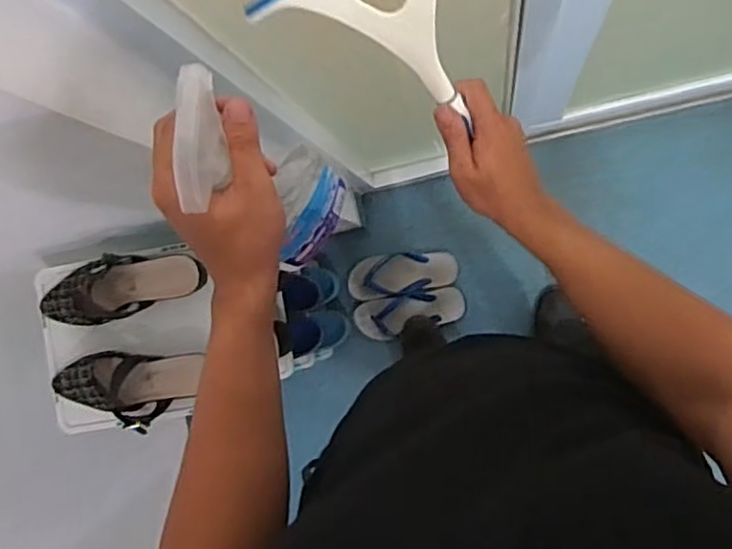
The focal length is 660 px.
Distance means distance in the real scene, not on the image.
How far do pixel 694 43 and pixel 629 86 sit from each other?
0.647ft

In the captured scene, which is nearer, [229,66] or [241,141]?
[241,141]

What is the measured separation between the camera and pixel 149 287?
931 mm

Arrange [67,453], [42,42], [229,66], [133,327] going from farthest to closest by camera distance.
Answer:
[67,453] > [133,327] > [229,66] > [42,42]

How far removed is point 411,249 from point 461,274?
0.127 meters

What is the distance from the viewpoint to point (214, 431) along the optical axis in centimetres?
44.7

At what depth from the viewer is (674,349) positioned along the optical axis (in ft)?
1.444

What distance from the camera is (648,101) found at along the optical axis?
1.345m

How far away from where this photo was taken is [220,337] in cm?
44.3

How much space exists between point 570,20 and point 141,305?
0.660 m

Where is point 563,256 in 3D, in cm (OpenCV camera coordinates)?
(15.6, -1.4, 51.6)

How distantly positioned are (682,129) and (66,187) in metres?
1.163

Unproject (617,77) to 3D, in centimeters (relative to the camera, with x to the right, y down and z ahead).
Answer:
(72.0, -56.3, 185.0)

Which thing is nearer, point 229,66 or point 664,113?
point 229,66

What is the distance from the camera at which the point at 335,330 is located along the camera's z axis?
1.484m

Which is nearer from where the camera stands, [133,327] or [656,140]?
[133,327]

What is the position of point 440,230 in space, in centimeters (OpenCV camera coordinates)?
(17.0, -9.9, 148.7)

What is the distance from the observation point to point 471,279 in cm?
147.4

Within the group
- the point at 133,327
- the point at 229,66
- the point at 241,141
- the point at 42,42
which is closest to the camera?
the point at 241,141

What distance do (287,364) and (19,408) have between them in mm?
420

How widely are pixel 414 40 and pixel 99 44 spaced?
25.1 centimetres

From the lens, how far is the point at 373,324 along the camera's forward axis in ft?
4.912

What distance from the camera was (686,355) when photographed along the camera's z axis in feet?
1.416
